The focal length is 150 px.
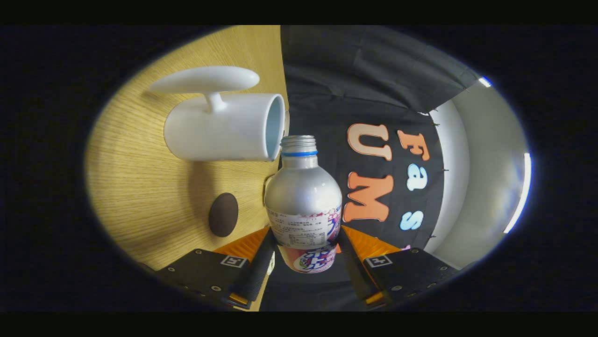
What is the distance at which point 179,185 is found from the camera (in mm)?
104

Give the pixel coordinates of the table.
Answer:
(139,197)

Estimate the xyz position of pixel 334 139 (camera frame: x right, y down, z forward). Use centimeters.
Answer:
(17.3, -22.9, 83.1)

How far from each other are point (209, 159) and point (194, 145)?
22mm

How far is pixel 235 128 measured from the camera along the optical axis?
0.088 m

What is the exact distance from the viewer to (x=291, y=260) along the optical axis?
0.122m

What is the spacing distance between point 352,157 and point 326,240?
770 millimetres

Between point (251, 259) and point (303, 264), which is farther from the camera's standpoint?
point (303, 264)

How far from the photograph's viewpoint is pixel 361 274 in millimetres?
67

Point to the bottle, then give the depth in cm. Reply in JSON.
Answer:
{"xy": [303, 205], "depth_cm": 9.9}

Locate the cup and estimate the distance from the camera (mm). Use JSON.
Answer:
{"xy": [224, 134], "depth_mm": 88}

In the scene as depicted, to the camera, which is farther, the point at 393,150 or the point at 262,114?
the point at 393,150

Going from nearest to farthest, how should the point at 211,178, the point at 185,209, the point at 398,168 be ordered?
1. the point at 185,209
2. the point at 211,178
3. the point at 398,168

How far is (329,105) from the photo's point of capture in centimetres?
82.9

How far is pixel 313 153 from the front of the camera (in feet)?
0.357

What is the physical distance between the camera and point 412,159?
80.3cm

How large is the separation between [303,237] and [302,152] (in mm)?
72

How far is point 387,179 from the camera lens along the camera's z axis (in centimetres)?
80.7

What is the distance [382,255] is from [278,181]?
93 mm

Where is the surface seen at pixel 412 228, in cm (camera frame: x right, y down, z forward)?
(74.6, 42.4, 79.2)
